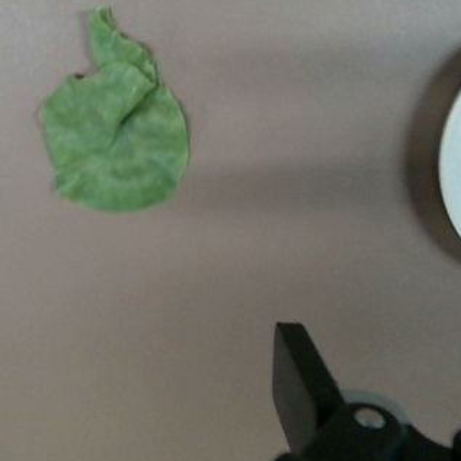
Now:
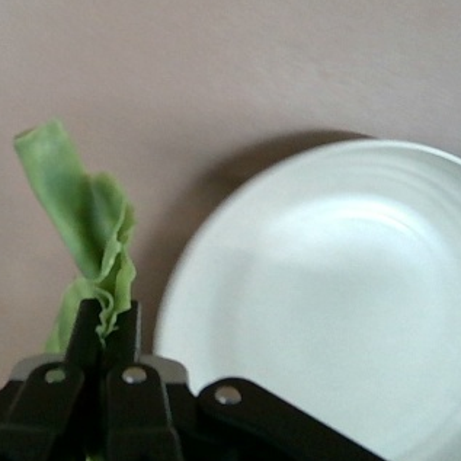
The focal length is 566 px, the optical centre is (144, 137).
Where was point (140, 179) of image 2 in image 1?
[397, 84]
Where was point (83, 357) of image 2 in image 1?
on the gripper
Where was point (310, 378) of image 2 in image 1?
out of view
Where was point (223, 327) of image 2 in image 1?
out of view
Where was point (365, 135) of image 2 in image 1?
out of view
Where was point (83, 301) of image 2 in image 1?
on the gripper
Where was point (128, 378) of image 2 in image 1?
on the gripper
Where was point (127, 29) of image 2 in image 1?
out of view
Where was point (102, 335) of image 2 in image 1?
on the gripper
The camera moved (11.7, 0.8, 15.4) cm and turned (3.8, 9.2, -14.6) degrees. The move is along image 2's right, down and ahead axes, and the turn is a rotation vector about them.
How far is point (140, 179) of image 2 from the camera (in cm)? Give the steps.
Same point in image 1: (397, 84)
Lens distortion: small
With the camera's turn undone = (397, 84) rotated by (-3.8, -9.2, 14.6) degrees = (295, 174)
Parallax in x = 295 − 140 = 155 px
Pixels from centre = 295 − 144 = 151 px
Depth = (focal length × move right − pixels from centre × move ahead) ÷ parallax = (566 × 11.7 − 151 × 15.4) ÷ 155 = (6622.2 − 2325.4) ÷ 155 = 4296.8 ÷ 155 = 27.7 cm
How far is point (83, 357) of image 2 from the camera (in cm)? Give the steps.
Same point in image 1: it moves with the camera, so can't triangulate
Estimated depth ≈ 13.0 cm
